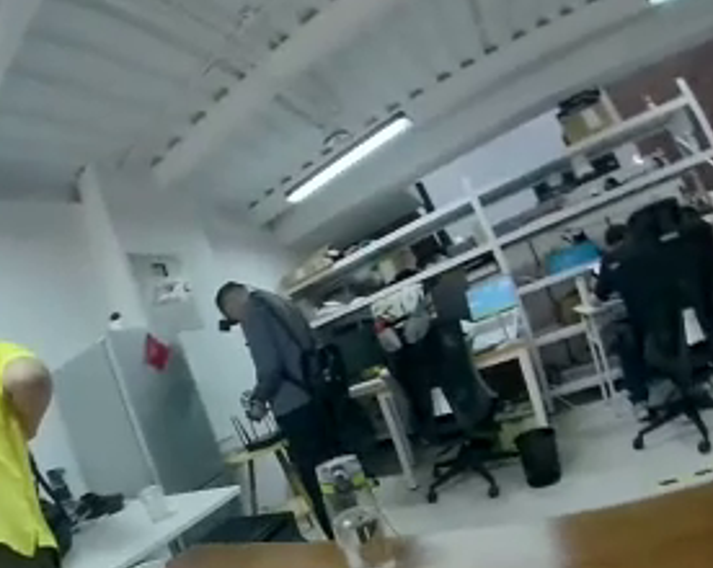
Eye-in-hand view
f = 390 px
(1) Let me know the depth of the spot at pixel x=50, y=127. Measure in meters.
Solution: 1.841
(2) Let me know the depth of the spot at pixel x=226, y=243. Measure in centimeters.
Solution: 347.8
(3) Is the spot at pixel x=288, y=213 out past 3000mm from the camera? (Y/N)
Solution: Y
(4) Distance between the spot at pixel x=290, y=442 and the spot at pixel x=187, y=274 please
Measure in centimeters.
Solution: 152.2
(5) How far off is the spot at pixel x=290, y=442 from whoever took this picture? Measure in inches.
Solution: 67.1
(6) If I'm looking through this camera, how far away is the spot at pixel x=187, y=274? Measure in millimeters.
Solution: 2618
